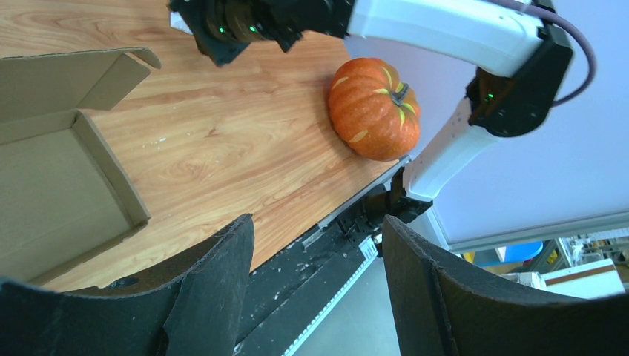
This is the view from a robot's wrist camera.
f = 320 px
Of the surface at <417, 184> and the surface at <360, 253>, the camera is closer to the surface at <417, 184>.
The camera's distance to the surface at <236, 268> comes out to 11.5 centimetres.
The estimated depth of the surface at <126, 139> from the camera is 38.2 centimetres.
